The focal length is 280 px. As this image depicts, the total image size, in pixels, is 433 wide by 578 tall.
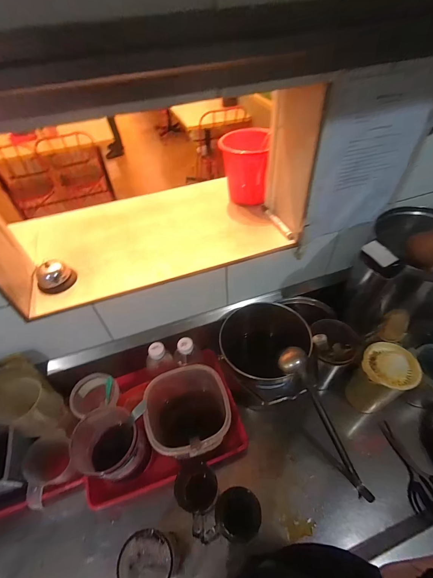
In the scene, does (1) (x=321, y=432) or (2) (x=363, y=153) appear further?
(1) (x=321, y=432)

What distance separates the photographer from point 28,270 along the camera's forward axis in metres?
0.633

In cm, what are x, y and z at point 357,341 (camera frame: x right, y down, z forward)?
(32.9, 12.5, 64.3)

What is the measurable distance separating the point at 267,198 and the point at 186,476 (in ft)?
2.247

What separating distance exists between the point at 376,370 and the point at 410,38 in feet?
1.914

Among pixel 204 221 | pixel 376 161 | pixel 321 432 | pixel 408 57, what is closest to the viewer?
pixel 408 57

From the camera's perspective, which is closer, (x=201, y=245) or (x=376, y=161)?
(x=376, y=161)

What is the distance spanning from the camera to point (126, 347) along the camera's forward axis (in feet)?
2.231

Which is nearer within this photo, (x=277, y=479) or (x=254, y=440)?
(x=277, y=479)

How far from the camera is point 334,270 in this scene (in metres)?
0.791

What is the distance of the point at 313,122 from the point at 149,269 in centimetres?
43.8

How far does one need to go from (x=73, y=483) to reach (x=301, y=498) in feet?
1.628

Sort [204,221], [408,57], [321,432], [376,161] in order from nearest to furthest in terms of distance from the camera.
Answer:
[408,57], [376,161], [321,432], [204,221]

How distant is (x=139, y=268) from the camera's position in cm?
67.3

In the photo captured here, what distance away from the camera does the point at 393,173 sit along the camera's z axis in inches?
24.51

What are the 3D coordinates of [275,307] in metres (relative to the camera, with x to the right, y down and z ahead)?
(0.145, 0.047, 0.684)

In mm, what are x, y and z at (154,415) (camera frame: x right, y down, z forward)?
(-137, 283, 606)

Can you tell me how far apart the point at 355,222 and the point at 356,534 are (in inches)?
26.45

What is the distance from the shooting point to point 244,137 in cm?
74.8

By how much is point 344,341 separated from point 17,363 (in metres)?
0.720

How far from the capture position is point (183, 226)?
76.3cm

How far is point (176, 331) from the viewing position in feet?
2.297

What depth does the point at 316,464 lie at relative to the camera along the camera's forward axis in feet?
2.000
